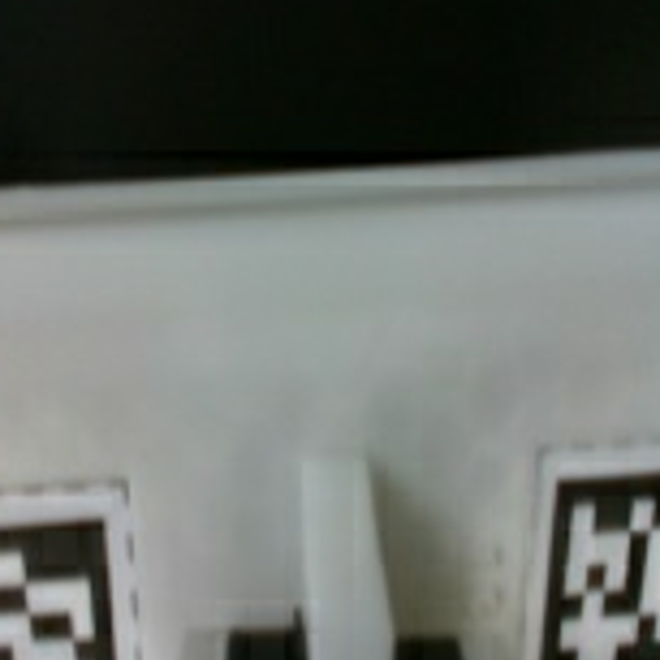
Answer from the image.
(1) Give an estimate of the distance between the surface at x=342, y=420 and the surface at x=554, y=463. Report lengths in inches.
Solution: Just about 1.4 in.
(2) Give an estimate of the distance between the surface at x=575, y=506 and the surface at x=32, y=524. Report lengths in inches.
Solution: Just about 3.5 in.
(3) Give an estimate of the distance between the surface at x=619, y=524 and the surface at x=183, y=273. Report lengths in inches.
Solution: Just about 2.9 in.
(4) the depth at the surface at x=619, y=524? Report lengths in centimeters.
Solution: Around 11.6 cm.
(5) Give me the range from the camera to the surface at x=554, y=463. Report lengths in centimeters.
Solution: Maybe 11.2 cm.
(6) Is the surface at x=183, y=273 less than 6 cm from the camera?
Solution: No.
